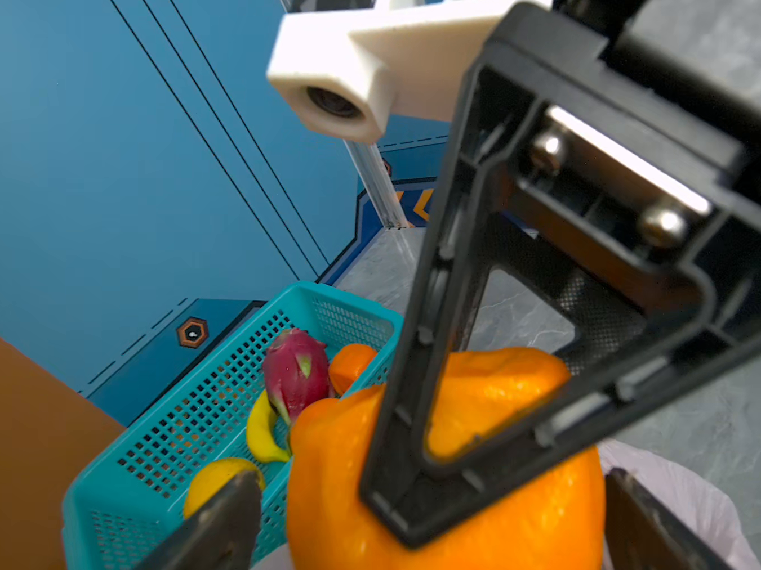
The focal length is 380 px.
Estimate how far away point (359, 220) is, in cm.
84.7
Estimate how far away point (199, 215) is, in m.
0.576
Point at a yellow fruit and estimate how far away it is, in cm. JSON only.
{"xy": [262, 444], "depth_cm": 47.8}
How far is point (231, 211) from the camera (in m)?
0.614
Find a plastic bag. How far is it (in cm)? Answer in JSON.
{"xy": [716, 531], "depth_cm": 18.6}
